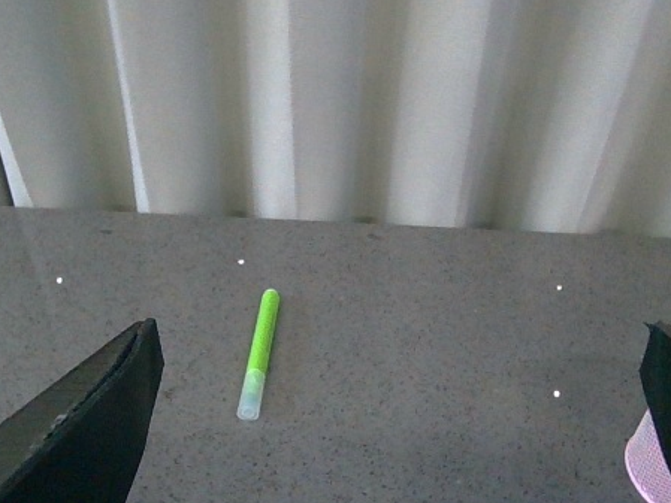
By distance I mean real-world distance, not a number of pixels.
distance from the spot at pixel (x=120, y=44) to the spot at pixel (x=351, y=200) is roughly 282 mm
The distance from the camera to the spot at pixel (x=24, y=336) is 499 mm.
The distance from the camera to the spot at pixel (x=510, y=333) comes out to 520 mm.
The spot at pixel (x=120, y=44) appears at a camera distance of 546 mm.
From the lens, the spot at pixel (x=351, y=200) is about 660 mm away.
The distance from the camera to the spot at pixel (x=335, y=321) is 525 mm.
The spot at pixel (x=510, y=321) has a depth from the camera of 532 mm.
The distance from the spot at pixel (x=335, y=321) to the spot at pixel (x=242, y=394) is 113 mm.
